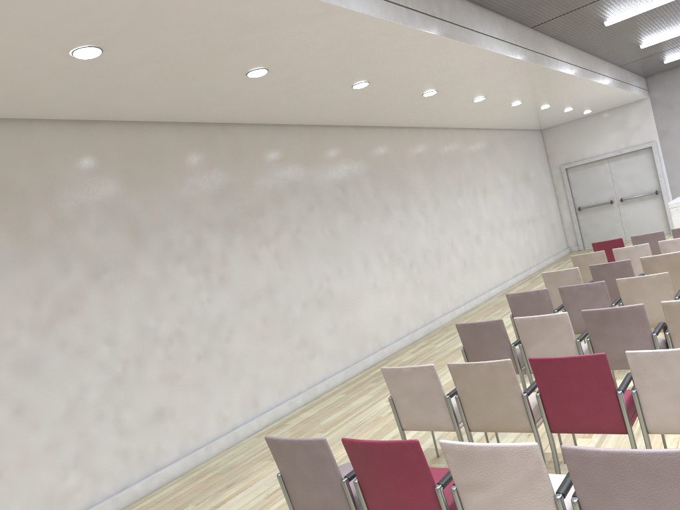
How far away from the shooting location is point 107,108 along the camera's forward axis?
5.34 metres

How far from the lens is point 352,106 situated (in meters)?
7.67

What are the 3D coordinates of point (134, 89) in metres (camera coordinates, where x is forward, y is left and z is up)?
(5.00, 1.74, 1.41)

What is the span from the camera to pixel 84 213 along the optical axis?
5.42 m

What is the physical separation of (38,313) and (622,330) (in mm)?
4681

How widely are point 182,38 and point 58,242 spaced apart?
221cm

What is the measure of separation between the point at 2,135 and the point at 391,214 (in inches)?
232

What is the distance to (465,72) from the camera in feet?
23.8

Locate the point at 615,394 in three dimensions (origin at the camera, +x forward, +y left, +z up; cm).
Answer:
(336, -157, -79)

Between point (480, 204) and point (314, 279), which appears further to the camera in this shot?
point (480, 204)

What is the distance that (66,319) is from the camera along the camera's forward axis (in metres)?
5.13

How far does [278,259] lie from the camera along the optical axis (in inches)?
288

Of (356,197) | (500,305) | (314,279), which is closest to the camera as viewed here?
(314,279)

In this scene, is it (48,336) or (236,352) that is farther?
(236,352)

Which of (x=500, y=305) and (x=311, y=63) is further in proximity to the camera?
(x=500, y=305)

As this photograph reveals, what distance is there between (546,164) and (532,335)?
12.6 meters

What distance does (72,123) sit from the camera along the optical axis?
18.0 feet

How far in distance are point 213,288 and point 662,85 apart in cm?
1314

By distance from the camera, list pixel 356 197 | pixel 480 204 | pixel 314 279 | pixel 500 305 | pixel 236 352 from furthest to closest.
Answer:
pixel 480 204
pixel 500 305
pixel 356 197
pixel 314 279
pixel 236 352

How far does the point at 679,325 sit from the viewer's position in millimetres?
4189

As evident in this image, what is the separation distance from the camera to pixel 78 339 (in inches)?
204

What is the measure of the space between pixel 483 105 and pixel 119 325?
23.3ft

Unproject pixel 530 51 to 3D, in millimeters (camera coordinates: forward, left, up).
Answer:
(7686, -2492, 2664)
